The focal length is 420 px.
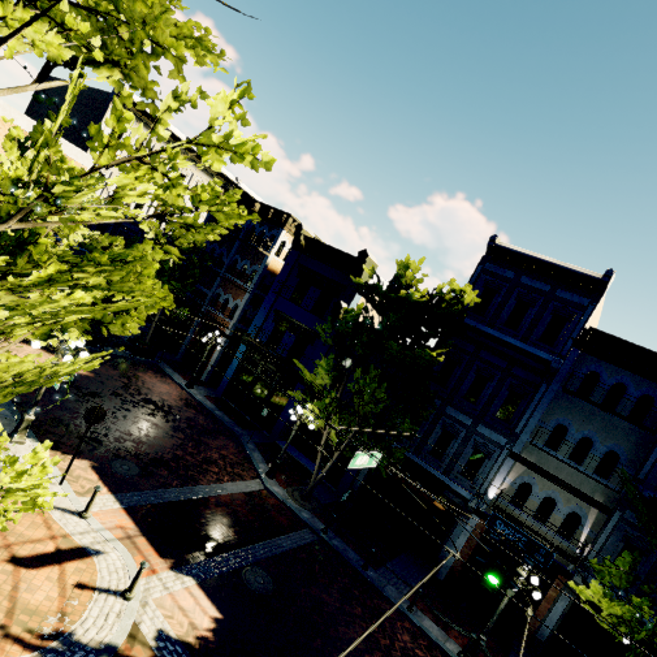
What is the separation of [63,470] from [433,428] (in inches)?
566

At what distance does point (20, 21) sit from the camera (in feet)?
10.5

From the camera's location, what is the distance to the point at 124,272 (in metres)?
5.04

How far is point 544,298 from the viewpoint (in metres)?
18.0

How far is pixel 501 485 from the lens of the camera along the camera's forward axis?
56.1 feet

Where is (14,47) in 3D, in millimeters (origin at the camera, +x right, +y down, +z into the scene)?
(-2383, -2121, 3386)

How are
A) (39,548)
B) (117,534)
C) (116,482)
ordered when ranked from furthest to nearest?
(116,482)
(117,534)
(39,548)

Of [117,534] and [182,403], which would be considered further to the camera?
[182,403]

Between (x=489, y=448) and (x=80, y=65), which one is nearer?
(x=80, y=65)

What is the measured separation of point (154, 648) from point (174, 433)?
10407mm

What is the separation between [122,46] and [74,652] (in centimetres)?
936

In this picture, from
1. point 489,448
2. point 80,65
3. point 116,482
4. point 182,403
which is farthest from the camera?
point 182,403

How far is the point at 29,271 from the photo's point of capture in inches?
199

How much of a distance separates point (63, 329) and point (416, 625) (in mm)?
13775

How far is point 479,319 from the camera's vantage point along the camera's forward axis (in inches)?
763

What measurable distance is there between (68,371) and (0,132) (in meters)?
24.6

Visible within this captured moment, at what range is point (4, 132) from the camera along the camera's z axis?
73.8 feet

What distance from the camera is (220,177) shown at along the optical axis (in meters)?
33.8

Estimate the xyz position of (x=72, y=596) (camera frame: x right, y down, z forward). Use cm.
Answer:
(-523, 550, 824)

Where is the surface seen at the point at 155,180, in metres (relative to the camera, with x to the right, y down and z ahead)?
(-1.64, -1.39, 4.09)

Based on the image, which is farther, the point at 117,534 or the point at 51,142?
the point at 117,534

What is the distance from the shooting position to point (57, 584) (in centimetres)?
833

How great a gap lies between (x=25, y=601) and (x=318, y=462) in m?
11.3
